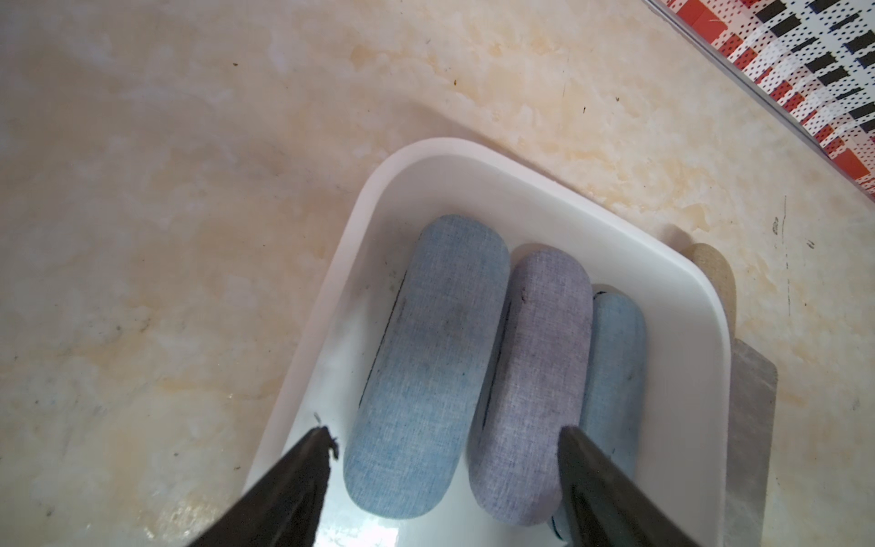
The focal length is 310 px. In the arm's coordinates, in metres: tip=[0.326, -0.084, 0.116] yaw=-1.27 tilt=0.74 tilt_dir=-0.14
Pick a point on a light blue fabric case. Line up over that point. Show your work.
Light blue fabric case: at (402, 452)
Going straight down, the gripper lands at: (394, 401)
Offset right in the image ~ 0.005 m
Offset up in the image ~ -0.024 m
Image right, in the arm's axes = (cos(yaw), sin(yaw)) = (cos(-1.27), sin(-1.27)) = (0.296, -0.955)
Image up, in the arm's axes = (-sin(yaw), cos(yaw)) = (0.955, 0.296)
Move = offset right * image right + offset up * image up = 0.005 * (0.296, -0.955) + (-0.024) * (0.955, 0.296) = (-0.021, -0.012) m
New position = tip + move = (0.326, -0.084) + (-0.021, -0.012) = (0.305, -0.096) m
Distance to move = sqrt((-0.021)**2 + (-0.012)**2) = 0.024 m
Lined up before the move (within 0.02 m)? 0.024 >= 0.02, so no
